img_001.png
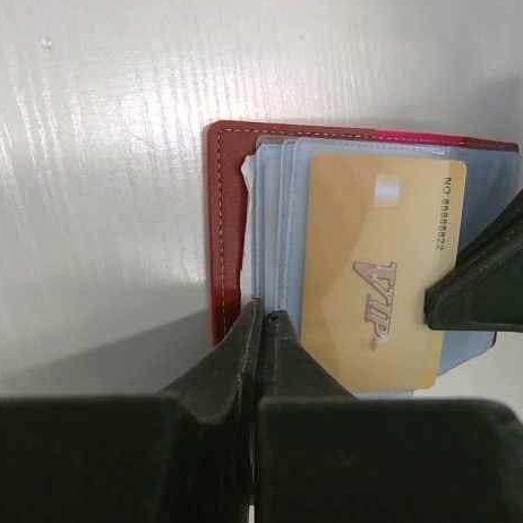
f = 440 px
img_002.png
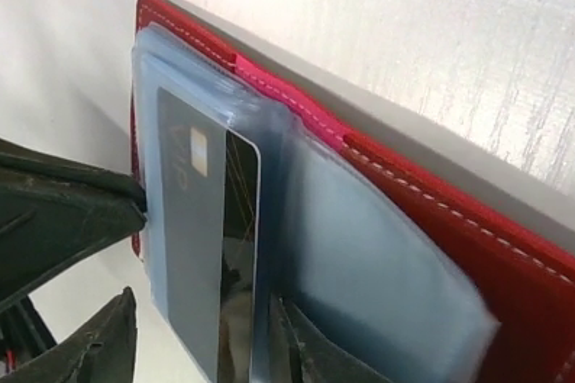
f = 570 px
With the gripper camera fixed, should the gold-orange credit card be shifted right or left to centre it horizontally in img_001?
Left.

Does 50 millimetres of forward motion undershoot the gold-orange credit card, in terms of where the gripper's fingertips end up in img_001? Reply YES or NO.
NO.

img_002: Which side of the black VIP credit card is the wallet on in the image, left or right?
Right.

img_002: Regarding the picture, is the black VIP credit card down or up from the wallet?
Up.

